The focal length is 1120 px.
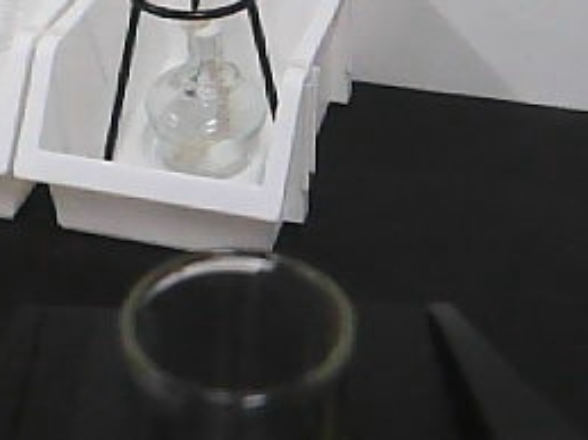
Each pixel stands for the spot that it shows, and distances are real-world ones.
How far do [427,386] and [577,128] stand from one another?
685mm

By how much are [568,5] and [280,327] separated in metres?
0.667

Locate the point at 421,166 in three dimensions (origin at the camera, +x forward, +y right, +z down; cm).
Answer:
(72.3, 8.1, -3.4)

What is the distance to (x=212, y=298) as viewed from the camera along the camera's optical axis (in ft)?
0.349

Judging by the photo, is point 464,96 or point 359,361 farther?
point 464,96

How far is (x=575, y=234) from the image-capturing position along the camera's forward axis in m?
0.672

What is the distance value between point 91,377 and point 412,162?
2.076 ft

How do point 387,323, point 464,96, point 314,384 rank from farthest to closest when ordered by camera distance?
point 464,96
point 387,323
point 314,384

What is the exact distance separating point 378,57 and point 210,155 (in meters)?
0.163

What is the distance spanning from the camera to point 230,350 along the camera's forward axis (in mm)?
101

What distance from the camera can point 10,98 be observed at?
617mm

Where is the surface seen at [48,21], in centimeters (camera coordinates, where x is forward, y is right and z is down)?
(63.6, -14.2, -11.5)

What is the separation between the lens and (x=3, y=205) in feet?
2.174

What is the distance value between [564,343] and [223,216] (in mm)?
189

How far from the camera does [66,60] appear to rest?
63.0 centimetres

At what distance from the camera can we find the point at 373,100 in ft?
2.563

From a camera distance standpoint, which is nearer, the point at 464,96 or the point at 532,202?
the point at 532,202

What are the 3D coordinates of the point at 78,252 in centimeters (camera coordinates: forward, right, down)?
(64.8, -12.4, 1.9)

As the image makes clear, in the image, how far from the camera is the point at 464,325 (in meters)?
0.111

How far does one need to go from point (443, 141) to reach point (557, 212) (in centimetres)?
9.3

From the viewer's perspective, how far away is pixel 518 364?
1.939ft

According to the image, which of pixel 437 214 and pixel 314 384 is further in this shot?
pixel 437 214

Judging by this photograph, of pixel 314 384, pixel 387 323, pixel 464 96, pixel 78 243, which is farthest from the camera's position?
pixel 464 96
